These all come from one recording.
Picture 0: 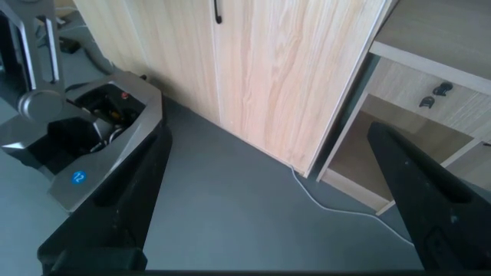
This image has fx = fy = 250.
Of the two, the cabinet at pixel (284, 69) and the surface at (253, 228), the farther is the surface at (253, 228).
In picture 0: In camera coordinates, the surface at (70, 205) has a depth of 80.0 cm.
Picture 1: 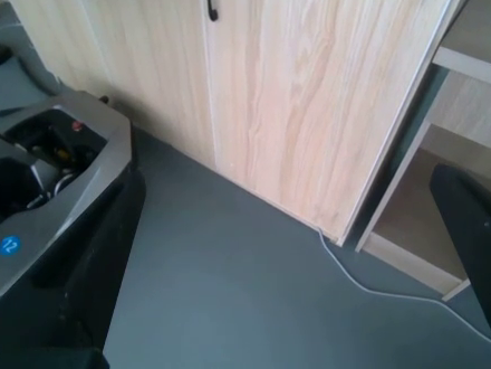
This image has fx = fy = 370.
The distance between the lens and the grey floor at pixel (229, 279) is 101.9 cm.
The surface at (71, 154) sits 103.0 cm from the camera.
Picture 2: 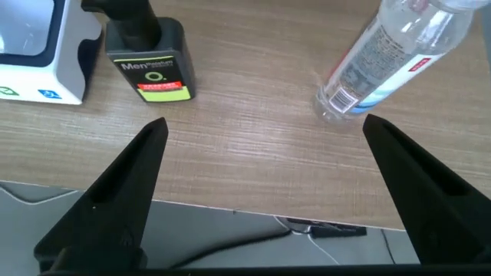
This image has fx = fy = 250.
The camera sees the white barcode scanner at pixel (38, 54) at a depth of 24.3 cm.
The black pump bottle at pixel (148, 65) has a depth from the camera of 22.1 cm.
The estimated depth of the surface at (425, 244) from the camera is 7.9 cm.
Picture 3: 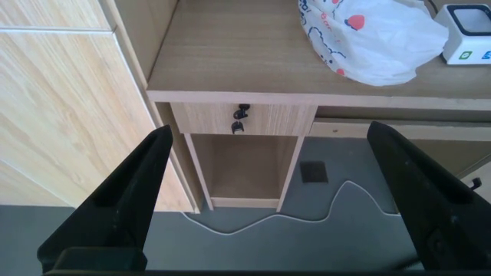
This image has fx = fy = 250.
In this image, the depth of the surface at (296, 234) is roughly 97.3 cm.
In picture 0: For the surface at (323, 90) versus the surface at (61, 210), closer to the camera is the surface at (323, 90).
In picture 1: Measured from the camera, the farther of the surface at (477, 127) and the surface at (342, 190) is the surface at (342, 190).
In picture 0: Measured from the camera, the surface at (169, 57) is 100.1 cm away.
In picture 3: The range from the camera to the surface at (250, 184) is 94.6 cm.
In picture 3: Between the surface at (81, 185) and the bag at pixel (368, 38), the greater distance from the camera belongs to the surface at (81, 185).
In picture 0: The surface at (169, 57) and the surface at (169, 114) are 32.1 cm apart.
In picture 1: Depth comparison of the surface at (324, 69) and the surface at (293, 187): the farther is the surface at (293, 187).
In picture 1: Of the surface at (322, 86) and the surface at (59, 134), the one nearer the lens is the surface at (322, 86).
